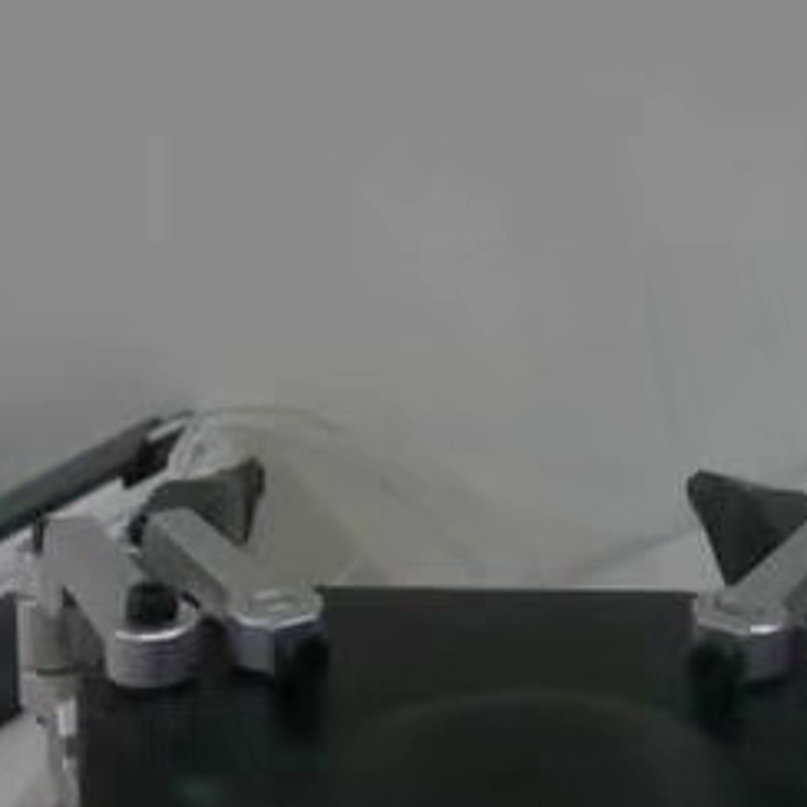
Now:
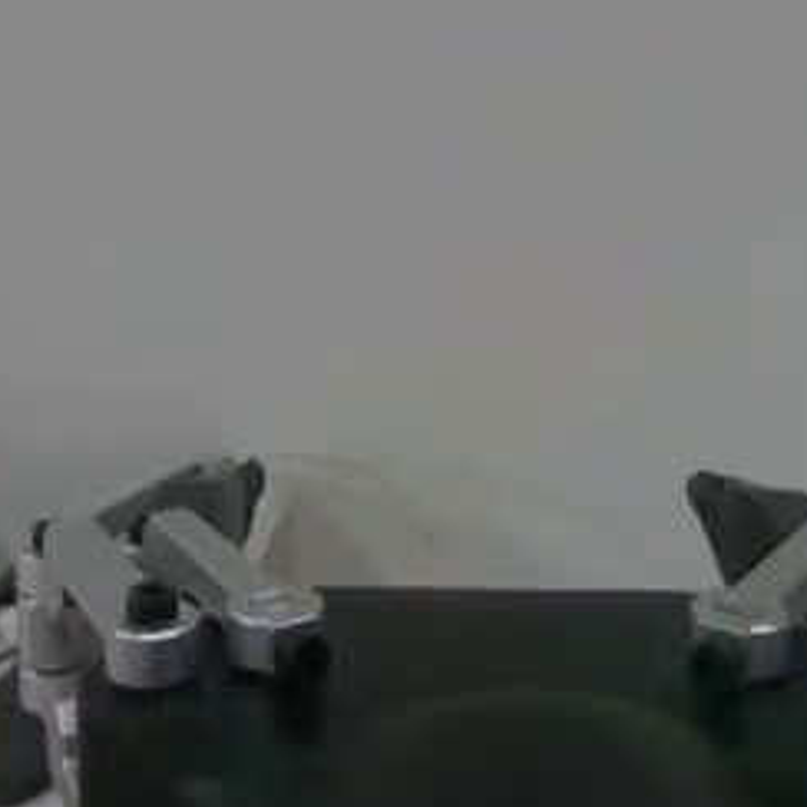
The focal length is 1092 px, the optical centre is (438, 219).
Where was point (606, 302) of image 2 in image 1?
[559, 254]
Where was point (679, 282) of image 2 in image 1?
[630, 234]
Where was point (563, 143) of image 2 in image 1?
[516, 96]
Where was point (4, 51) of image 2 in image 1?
out of view
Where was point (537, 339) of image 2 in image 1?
[491, 290]
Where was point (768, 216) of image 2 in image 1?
[718, 168]
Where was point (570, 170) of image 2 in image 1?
[522, 123]
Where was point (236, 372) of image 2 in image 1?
[193, 324]
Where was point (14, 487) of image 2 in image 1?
out of view
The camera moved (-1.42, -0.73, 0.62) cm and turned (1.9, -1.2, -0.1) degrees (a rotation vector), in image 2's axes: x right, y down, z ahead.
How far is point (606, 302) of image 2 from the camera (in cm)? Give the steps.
Match in image 1: (559, 254)
Lens distortion: small
Without the rotation = (559, 254) rotated by (-1.9, 1.2, 0.1) degrees = (582, 291)
Disparity in x = 582 - 606 = -24 px
Pixels from centre = 582 - 438 = 144 px
Depth = (focal length * move right - pixels from centre * move ahead) / disparity = (1092 * (-1.42) - 144 * 0.62) / (-24) = (-1550.64 - 89.28) / (-24) = -1639.92 / (-24) = 68.3 cm
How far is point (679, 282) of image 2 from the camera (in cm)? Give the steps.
Match in image 1: (630, 234)
Lens distortion: small
Without the rotation = (630, 234) rotated by (-1.9, 1.2, 0.1) degrees = (654, 271)
Disparity in x = 654 - 679 = -25 px
Pixels from centre = 654 - 438 = 216 px
Depth = (focal length * move right - pixels from centre * move ahead) / disparity = (1092 * (-1.42) - 216 * 0.62) / (-25) = (-1550.64 - 133.92) / (-25) = -1684.56 / (-25) = 67.4 cm
